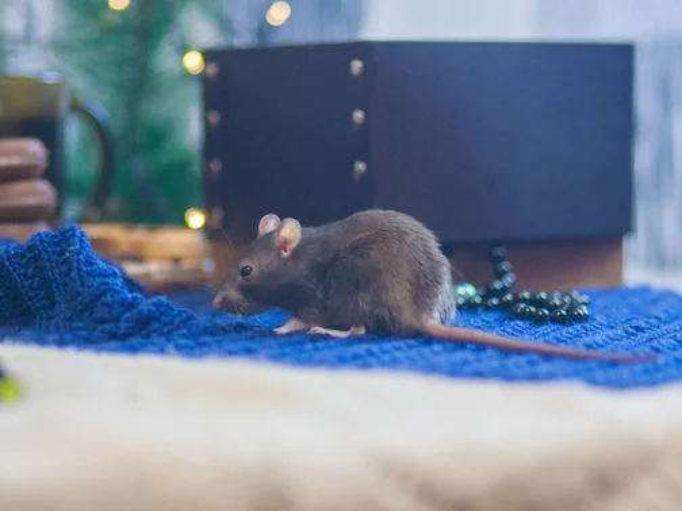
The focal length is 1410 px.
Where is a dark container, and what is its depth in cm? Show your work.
Position in the image: (422, 135)
Edge pixels: (207, 131), (629, 143)
Apparent size = √((629 - 207)² + (143 - 131)²) = 422 px
Physical size ≈ 27.8 cm
Depth = focal length · physical size / apparent size = 1410 · 27.8 / 422 = 92.9 cm
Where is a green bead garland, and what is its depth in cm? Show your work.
Position in the image: (521, 299)
Edge pixels: (458, 283), (587, 314)
Apparent size = √((587 - 458)² + (314 - 283)²) = 133 px
Physical size ≈ 7.8 cm
Depth = focal length · physical size / apparent size = 1410 · 7.8 / 133 = 82.7 cm
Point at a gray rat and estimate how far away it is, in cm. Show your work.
Position in the image: (360, 283)
Edge pixels: (242, 258), (632, 356)
Apparent size = √((632 - 242)² + (356 - 258)²) = 402 px
Physical size ≈ 21.3 cm
Depth = focal length · physical size / apparent size = 1410 · 21.3 / 402 = 74.7 cm
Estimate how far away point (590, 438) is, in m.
0.52
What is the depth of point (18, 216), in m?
0.96
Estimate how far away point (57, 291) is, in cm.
72.7
